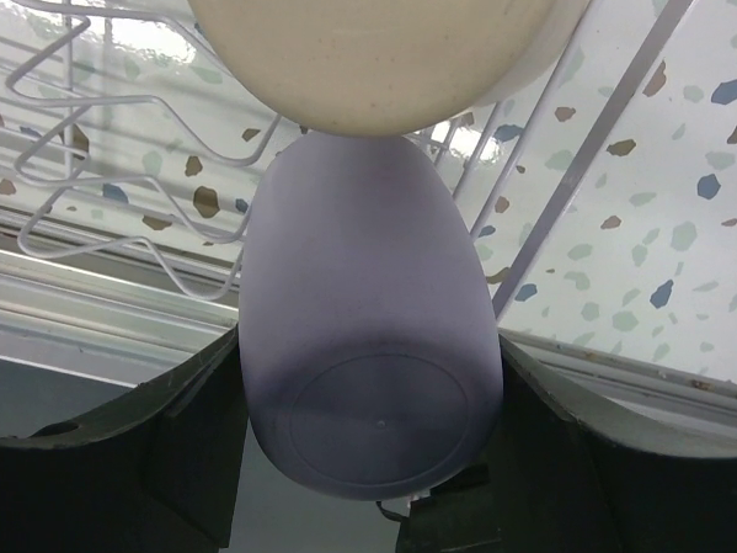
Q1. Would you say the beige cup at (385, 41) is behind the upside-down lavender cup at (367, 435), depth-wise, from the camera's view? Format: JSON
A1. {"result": false}

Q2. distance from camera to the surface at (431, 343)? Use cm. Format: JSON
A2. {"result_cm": 9.2}

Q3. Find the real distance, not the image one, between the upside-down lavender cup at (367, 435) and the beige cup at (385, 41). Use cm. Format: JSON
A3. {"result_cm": 7.5}

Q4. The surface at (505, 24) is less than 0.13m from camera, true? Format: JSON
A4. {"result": true}

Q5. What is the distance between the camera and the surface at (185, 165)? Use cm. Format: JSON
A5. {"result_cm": 25.6}

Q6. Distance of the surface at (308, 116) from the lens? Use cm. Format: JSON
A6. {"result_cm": 7.8}

